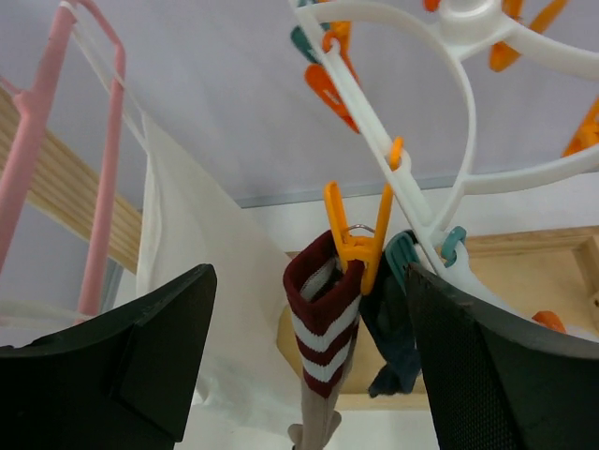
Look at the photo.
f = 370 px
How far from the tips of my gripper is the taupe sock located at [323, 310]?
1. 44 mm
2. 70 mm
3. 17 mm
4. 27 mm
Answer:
3
